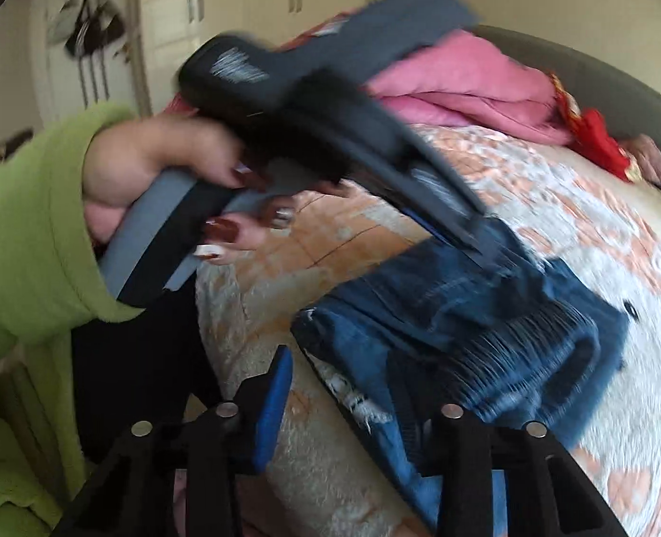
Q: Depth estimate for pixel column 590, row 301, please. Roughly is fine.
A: The camera is 175 mm from pixel column 590, row 301.
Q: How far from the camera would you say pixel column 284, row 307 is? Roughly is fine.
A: Roughly 234 mm from the viewpoint.
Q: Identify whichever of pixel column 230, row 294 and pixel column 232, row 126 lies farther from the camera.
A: The more distant is pixel column 230, row 294.
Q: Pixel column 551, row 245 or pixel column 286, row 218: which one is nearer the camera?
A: It looks like pixel column 286, row 218 is nearer.
